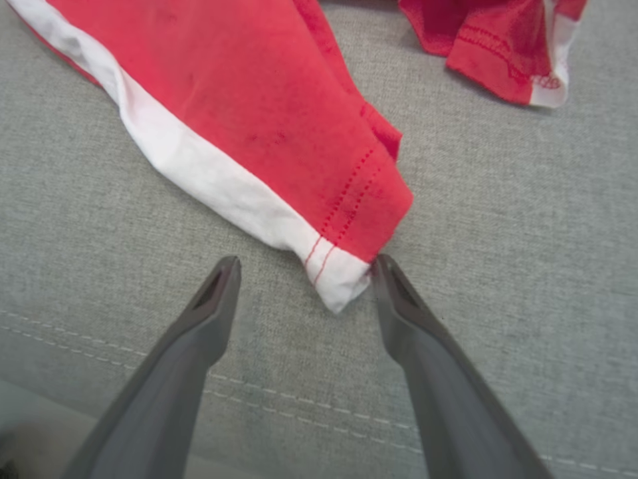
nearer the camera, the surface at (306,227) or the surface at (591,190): the surface at (306,227)
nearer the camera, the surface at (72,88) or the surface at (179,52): the surface at (179,52)
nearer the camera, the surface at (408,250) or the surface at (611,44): the surface at (408,250)
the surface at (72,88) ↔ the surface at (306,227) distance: 15.6 cm
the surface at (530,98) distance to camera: 13.9 cm
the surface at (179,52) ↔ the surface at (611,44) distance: 19.9 cm
